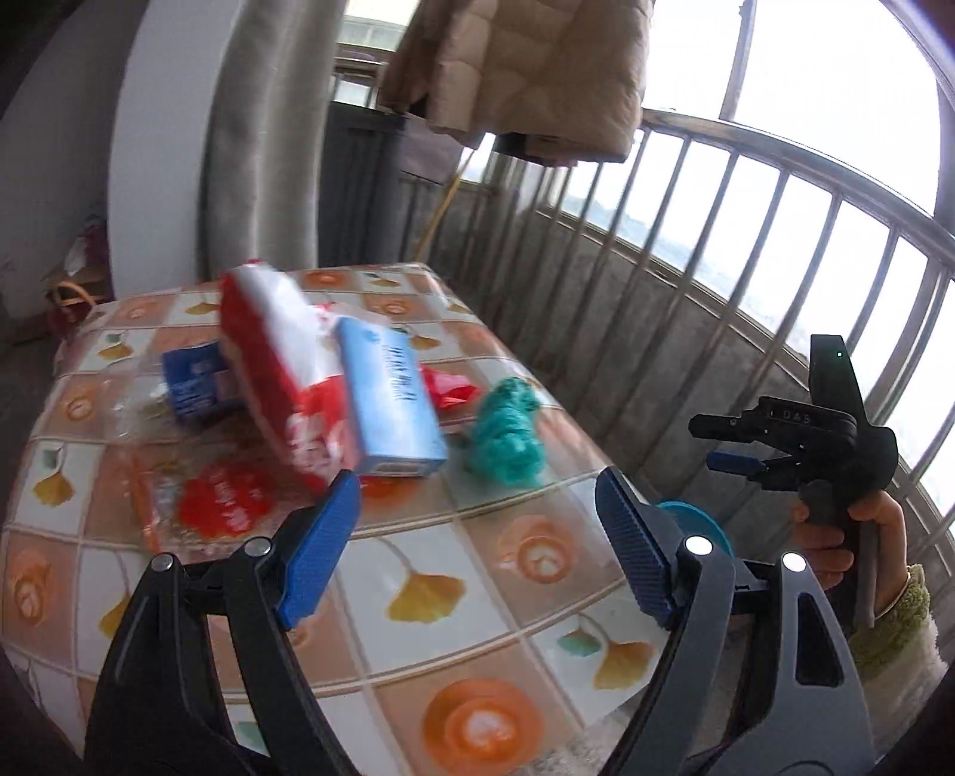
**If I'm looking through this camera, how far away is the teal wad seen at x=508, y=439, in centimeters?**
Approx. 26.7 centimeters

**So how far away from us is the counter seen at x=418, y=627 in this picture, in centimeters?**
Approx. 17.9 centimeters

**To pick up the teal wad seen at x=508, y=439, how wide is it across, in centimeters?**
Approx. 5.5 centimeters

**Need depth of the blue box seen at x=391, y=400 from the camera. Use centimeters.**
Approx. 26.6 centimeters

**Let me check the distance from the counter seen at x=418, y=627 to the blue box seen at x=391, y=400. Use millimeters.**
Approx. 160 millimeters

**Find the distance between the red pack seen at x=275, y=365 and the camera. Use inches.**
Approx. 6.4 inches

